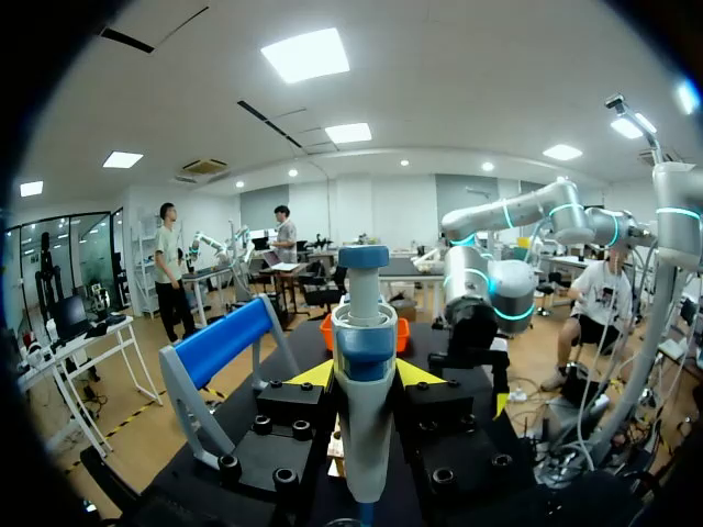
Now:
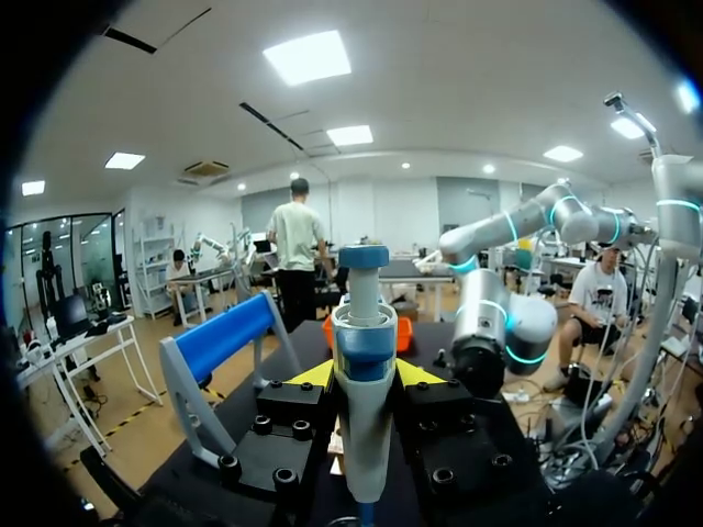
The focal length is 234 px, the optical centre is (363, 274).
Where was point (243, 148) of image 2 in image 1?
[241, 146]
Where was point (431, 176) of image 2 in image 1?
[430, 173]
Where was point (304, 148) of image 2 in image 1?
[303, 146]
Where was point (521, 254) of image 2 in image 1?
[519, 252]
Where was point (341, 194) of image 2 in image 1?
[339, 192]
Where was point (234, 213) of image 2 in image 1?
[232, 211]
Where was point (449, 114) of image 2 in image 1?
[448, 112]
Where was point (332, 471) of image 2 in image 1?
[330, 473]
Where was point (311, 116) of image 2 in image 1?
[309, 114]
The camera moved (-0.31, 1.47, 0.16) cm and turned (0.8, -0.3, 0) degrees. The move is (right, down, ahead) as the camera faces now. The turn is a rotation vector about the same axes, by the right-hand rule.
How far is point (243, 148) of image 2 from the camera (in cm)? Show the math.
Match in image 1: (241, 146)
Lens distortion: too large to triangulate
Estimated depth ≈ 284.7 cm
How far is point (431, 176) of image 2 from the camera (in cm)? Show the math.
Match in image 1: (430, 173)
Lens distortion: too large to triangulate
Estimated depth ≈ 514.8 cm
